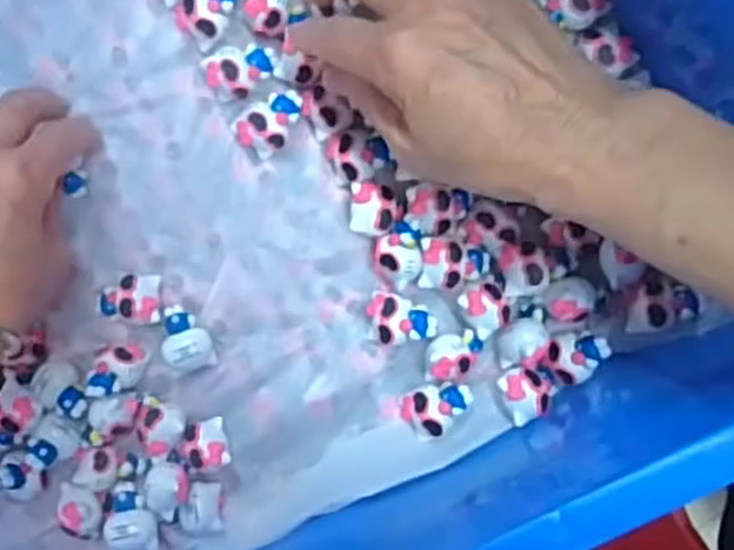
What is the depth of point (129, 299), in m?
0.41
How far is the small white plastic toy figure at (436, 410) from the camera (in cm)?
41.0
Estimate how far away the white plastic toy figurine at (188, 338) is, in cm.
42.4
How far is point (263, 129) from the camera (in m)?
0.40
